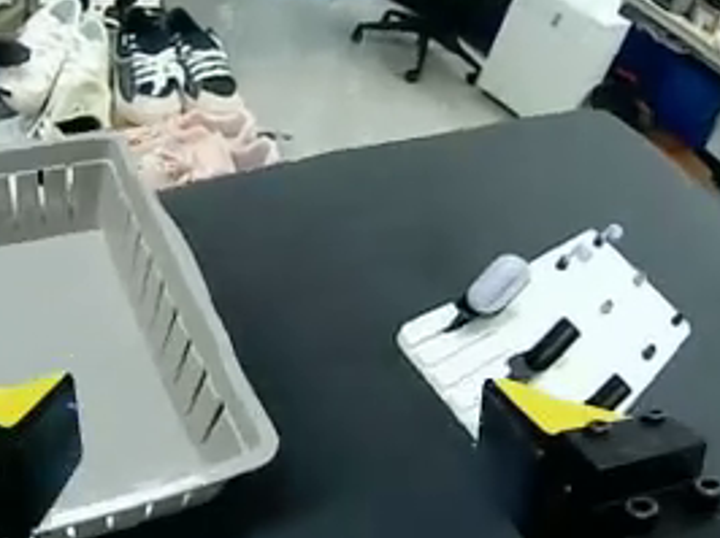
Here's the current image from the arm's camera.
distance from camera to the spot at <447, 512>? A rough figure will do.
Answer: Roughly 1 foot.
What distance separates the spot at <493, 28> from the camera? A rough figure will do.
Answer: Roughly 9 feet.
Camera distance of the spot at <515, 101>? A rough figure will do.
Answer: Roughly 8 feet.
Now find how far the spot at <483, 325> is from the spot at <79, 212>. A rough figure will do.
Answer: Roughly 1 foot.
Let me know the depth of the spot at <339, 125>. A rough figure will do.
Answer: Roughly 7 feet.
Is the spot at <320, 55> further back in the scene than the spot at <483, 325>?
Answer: Yes.
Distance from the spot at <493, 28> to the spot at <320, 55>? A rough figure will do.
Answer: Roughly 3 feet.
